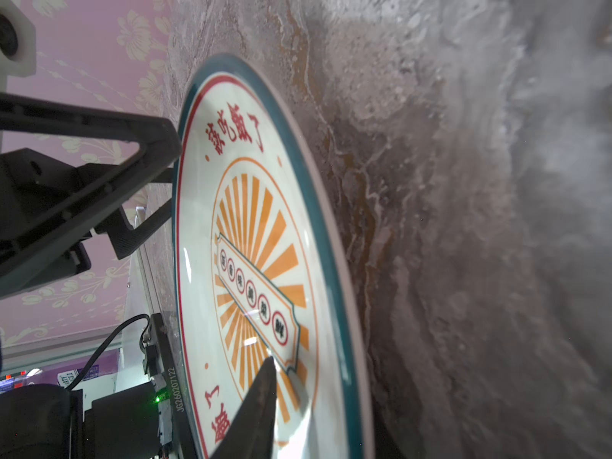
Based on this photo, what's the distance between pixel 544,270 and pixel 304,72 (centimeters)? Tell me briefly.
Pixel 544,270 and pixel 304,72 sit about 11.2 cm from each other.

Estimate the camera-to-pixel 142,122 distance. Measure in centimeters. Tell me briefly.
The distance from the camera to pixel 142,122 is 10.3 cm.

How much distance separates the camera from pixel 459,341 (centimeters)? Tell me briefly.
Relative to the camera, pixel 459,341 sits at a depth of 7.2 cm.

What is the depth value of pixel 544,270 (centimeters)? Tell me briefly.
Relative to the camera, pixel 544,270 sits at a depth of 5.9 cm.

